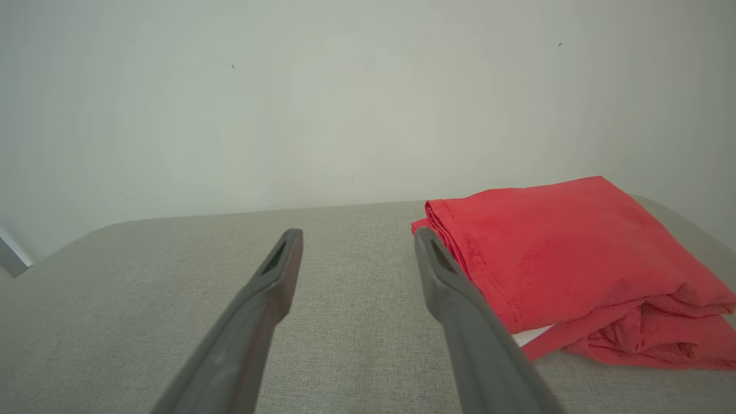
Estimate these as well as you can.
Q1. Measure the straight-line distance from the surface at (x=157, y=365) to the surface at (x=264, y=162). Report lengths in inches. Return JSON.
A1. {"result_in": 16.6}

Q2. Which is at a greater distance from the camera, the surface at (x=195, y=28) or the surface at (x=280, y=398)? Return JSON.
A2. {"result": "surface at (x=195, y=28)"}

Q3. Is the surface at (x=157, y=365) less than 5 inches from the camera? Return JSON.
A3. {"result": false}

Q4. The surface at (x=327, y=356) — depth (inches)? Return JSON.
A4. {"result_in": 9.1}

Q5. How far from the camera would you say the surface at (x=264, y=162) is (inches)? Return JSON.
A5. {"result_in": 23.3}

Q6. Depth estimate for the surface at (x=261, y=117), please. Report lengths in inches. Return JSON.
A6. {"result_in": 21.5}

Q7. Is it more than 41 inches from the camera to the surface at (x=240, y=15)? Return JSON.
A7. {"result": false}

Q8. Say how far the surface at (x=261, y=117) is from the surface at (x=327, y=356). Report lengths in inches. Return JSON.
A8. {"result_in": 18.3}

